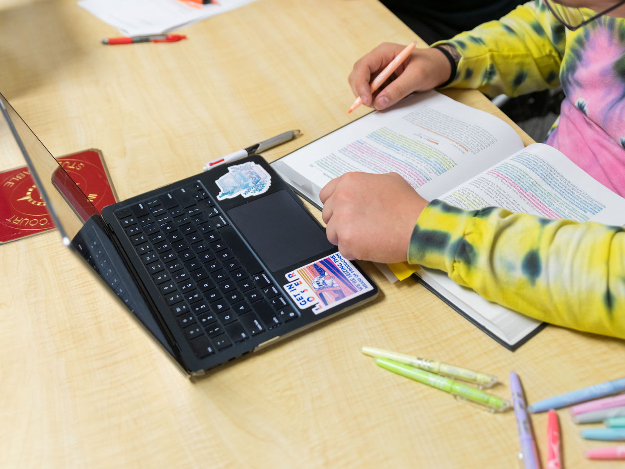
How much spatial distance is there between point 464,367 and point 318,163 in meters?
0.35

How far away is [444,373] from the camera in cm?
55

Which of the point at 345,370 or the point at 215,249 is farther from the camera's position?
the point at 215,249

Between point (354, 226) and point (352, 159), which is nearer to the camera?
point (354, 226)

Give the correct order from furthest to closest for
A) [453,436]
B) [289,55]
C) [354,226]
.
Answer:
[289,55] > [354,226] > [453,436]

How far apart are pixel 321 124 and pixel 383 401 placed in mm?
467

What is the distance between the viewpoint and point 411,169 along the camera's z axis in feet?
2.44

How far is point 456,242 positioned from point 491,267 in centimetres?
4

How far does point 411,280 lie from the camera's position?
25.5 inches

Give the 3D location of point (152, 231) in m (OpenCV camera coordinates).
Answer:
(-0.19, 0.00, 0.71)

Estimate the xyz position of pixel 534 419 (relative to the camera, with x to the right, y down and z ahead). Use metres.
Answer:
(0.19, 0.16, 0.51)

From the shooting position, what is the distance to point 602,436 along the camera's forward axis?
486 millimetres

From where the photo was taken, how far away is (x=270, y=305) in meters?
0.61

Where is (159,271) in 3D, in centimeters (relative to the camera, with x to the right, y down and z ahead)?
(-17, 4, 66)

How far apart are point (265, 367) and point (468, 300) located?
0.71 ft

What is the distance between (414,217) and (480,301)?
111 millimetres

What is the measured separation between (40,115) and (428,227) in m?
0.66

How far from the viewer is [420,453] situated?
0.50 meters

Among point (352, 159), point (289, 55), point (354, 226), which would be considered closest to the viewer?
point (354, 226)

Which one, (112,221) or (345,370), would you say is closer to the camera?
(345,370)

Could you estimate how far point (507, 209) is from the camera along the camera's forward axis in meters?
0.67

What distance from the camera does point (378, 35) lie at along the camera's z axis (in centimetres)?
105

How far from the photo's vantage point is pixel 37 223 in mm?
762
